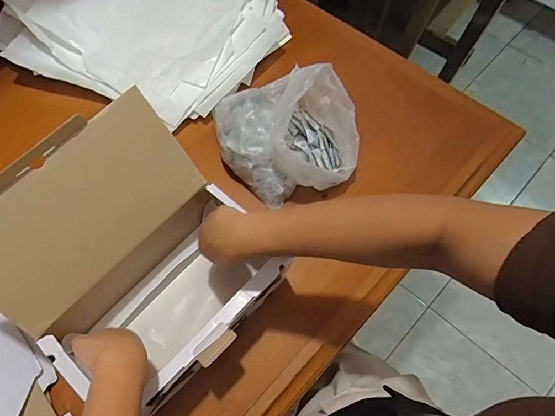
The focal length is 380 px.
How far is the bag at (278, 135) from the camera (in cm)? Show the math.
Endpoints: (223, 161), (354, 104)
Physical span: about 21.4 cm
Span in the image = sqrt((354 - 223)^2 + (161 - 104)^2) = 143 px
Distance = focal length * physical span / span in the image = 380 * 21.4 / 143 = 56.9 cm
